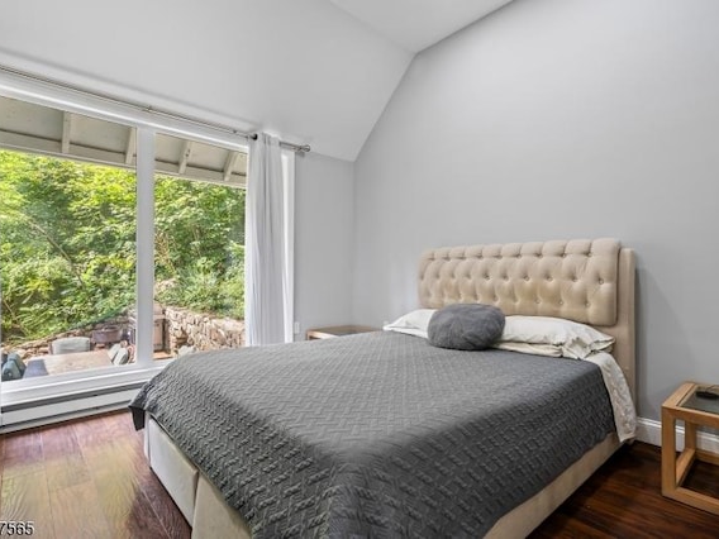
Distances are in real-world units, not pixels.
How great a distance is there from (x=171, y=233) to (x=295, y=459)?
2.78 meters

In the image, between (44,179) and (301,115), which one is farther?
(301,115)

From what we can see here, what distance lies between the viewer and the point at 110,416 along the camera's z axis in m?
2.76

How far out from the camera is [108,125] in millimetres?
2970

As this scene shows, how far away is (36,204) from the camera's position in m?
2.73

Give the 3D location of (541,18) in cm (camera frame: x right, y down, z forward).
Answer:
(132, -182, 274)

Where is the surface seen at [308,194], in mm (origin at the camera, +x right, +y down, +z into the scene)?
(-521, -774, 3961)

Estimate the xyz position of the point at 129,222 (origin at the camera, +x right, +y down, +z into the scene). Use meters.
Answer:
(-1.79, -0.37, 3.05)

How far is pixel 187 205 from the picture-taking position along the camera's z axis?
11.2 ft

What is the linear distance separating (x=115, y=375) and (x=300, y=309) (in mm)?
1618

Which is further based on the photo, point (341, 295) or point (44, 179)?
point (341, 295)

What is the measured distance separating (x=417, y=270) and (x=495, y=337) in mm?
1395

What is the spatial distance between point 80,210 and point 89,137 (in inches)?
21.7

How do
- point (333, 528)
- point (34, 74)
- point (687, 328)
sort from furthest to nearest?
point (34, 74) → point (687, 328) → point (333, 528)

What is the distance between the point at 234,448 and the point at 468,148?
111 inches

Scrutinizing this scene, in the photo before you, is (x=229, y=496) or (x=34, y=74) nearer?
(x=229, y=496)

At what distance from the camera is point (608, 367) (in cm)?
200

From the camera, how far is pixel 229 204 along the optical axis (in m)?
3.62

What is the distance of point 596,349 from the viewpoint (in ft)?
6.95

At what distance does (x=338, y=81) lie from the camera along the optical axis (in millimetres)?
3503

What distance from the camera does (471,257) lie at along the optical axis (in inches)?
118

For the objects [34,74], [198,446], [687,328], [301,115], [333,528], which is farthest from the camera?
[301,115]

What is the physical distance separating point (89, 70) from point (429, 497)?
10.5ft
